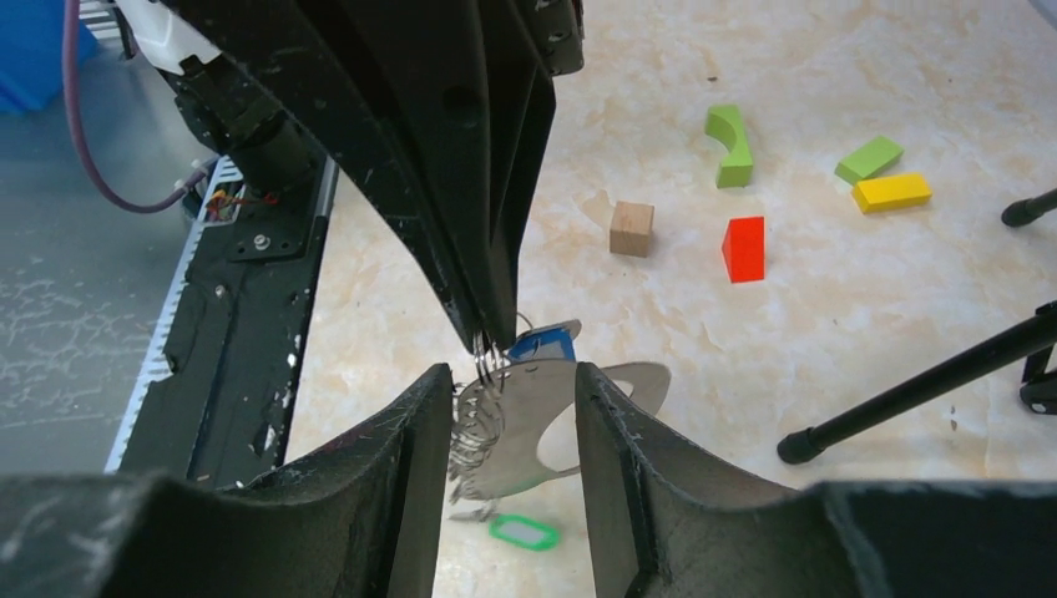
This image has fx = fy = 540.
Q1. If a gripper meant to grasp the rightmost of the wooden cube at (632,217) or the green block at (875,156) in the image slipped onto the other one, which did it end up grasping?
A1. the wooden cube

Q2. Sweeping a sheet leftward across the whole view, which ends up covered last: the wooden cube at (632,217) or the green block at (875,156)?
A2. the wooden cube

